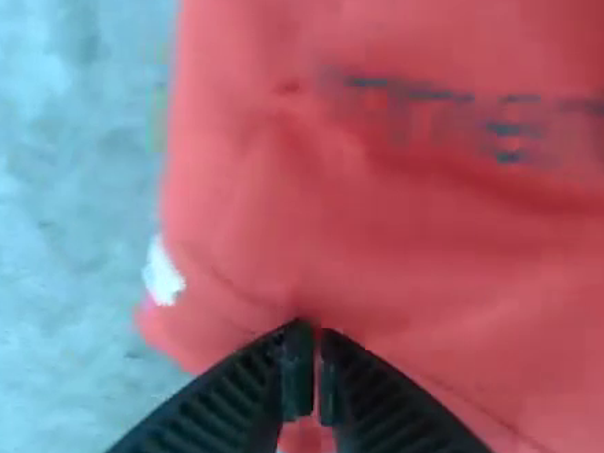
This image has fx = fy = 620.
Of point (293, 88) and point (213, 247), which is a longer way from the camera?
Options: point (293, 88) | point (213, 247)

point (213, 247)

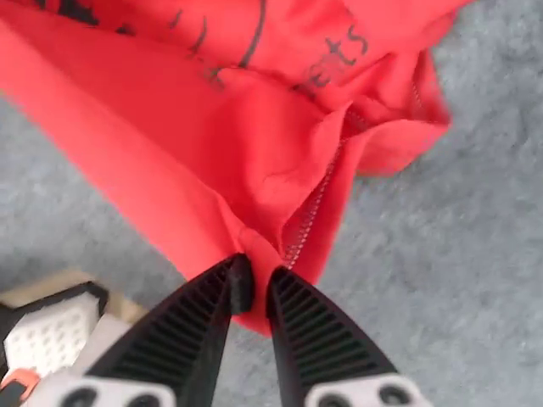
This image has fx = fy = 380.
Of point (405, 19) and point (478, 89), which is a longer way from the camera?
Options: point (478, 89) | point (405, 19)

point (478, 89)

